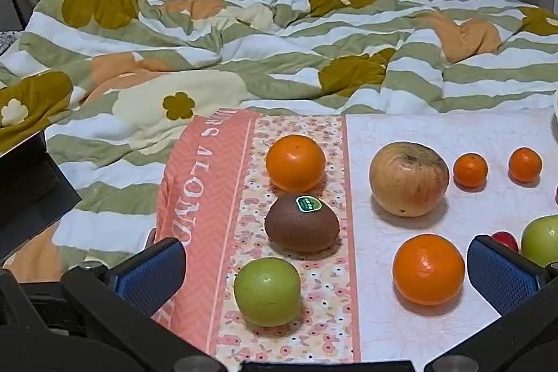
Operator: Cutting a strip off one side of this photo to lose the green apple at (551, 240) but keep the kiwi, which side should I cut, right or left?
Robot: Right
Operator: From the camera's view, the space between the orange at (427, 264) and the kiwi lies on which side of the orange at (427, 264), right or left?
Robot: Left
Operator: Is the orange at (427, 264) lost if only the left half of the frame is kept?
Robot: Yes
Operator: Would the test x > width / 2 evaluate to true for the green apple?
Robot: Yes
